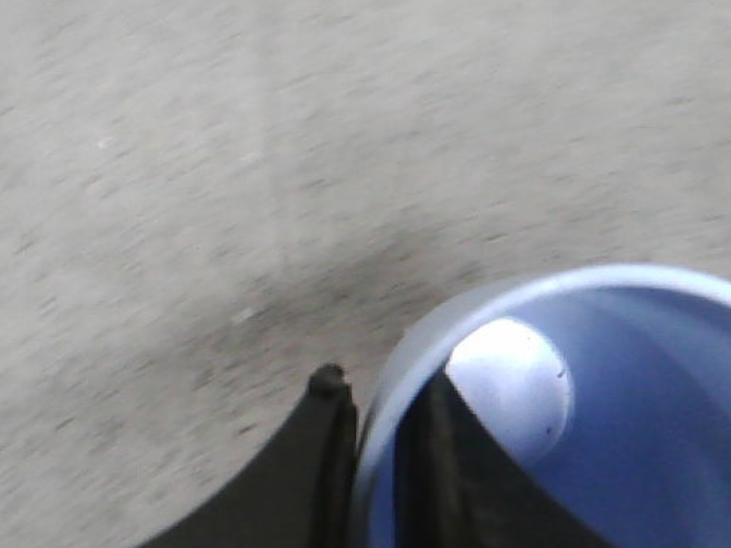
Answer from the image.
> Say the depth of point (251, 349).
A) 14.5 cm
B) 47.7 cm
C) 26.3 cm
C
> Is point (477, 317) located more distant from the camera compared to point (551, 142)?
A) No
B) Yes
A
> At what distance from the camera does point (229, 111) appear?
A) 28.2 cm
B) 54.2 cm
A
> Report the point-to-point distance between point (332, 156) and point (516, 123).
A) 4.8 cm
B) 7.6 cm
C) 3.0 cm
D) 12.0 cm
B
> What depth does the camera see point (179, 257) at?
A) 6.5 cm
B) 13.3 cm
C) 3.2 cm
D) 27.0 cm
D
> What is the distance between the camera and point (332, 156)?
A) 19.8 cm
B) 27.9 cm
B
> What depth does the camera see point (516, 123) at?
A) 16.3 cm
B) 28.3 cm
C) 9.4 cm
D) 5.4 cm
B
